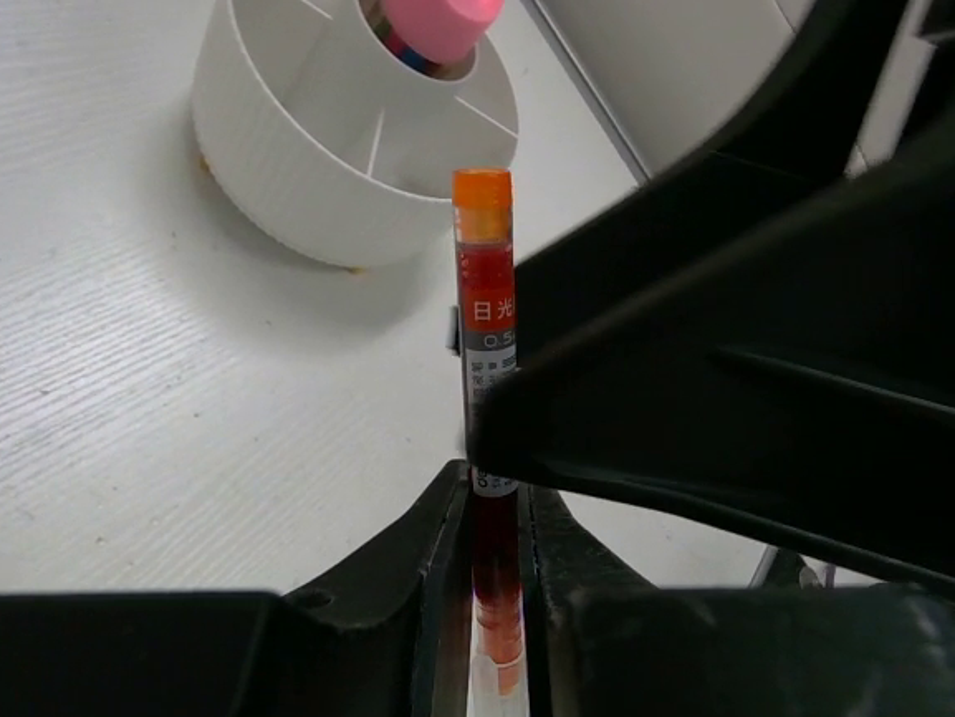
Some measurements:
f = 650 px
How far into the scene is the red pen at (485, 315), counting from the camera (m)? No need to be exact. Just the number. Answer: 0.11
